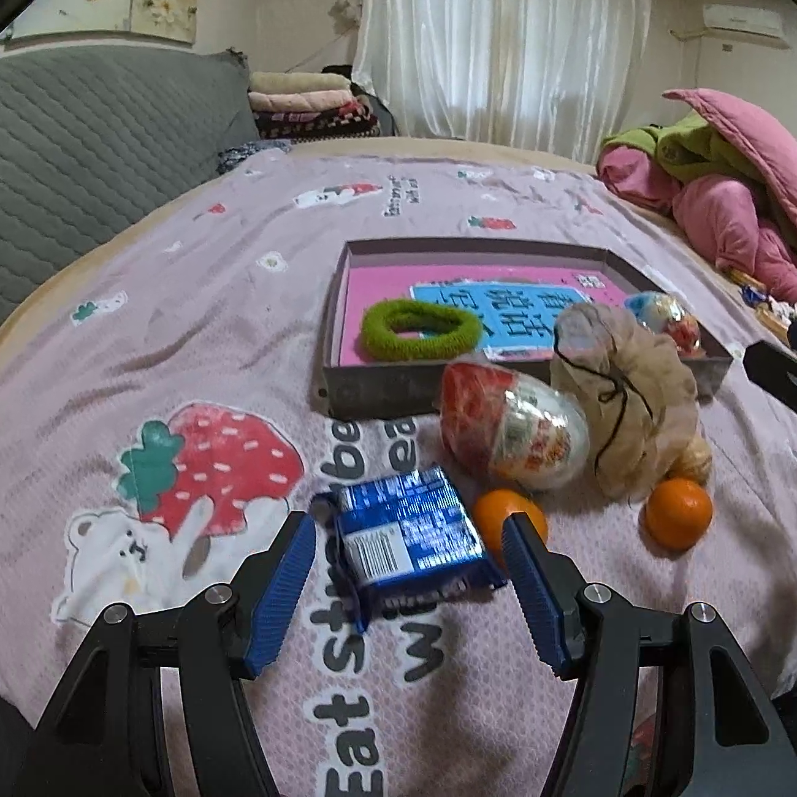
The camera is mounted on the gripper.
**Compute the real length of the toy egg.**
0.073 m

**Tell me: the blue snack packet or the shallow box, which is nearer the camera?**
the blue snack packet

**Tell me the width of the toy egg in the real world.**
0.051 m

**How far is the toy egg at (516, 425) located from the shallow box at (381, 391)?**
0.081 m

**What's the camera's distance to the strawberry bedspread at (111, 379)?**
0.227 m

